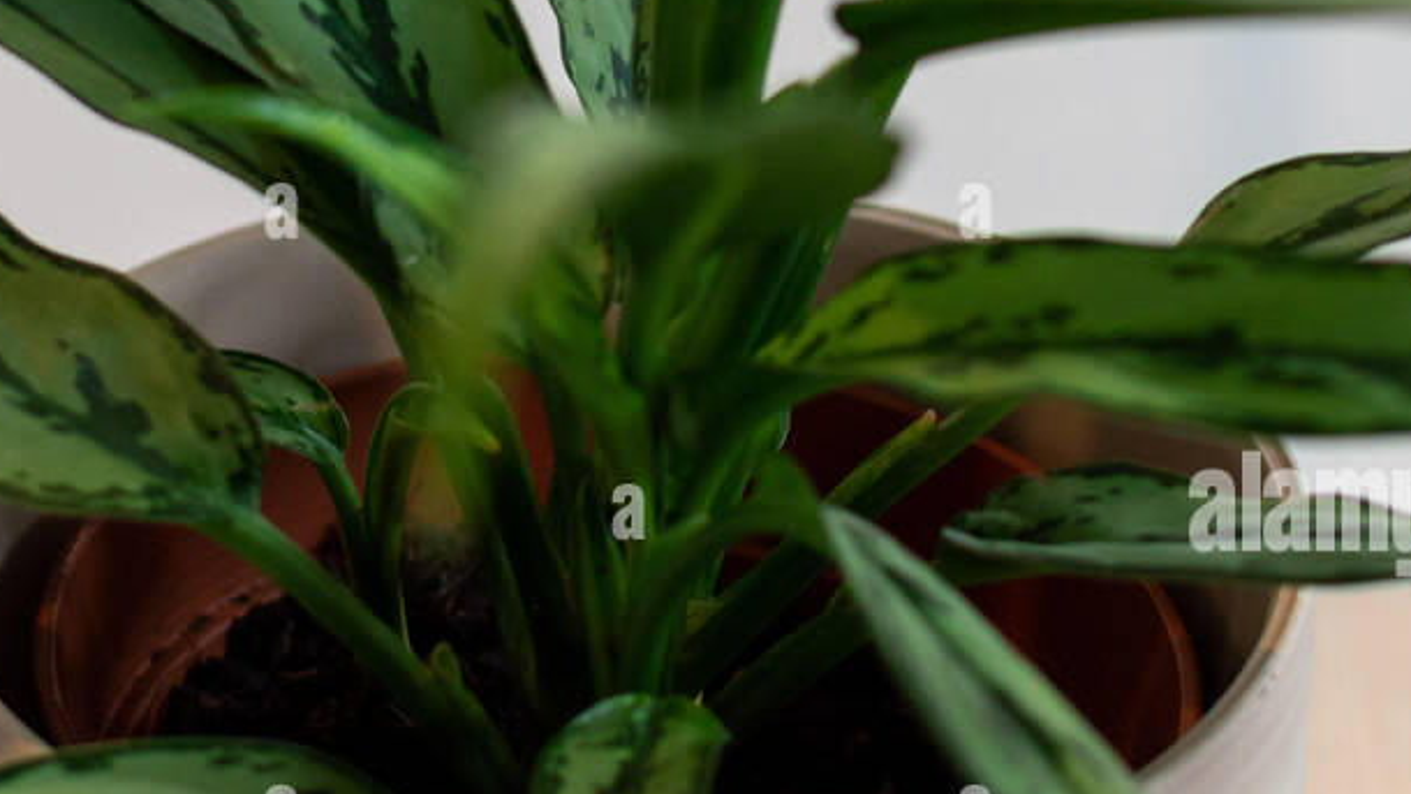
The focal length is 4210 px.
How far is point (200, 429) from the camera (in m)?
0.432
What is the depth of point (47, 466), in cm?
41.9
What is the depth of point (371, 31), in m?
0.449
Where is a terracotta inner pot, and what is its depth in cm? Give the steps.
Pixel: (195, 584)
Opposite edges: (42, 584), (1178, 614)
Apparent size = sqrt((1178 - 42)^2 + (614 - 584)^2) = 1136 px
Actual size ≈ 13.7 cm
Depth = focal length * actual size / apparent size = 4210 * 13.7 / 1136 = 50.8 cm
